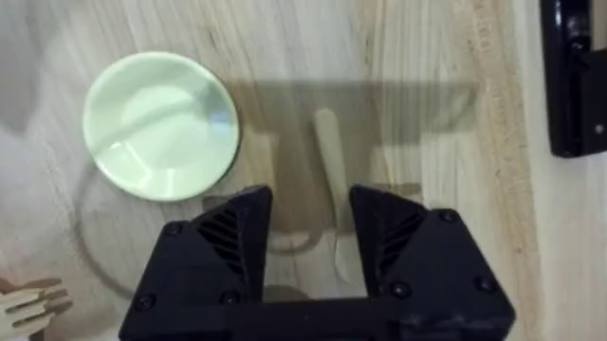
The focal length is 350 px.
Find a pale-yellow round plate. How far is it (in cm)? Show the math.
Location: (159, 125)
Edges: (82, 126), (239, 126)
Apparent size = 239 - 82 = 157 px
Actual size ~ 8.1 cm
Distance from the camera = focal length * actual size / apparent size = 350 * 8.1 / 157 = 18.1 cm
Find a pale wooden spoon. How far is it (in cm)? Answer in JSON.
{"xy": [330, 166], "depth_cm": 20.7}
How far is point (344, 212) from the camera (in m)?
0.213
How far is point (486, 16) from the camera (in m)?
0.200
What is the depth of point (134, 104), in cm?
18.7
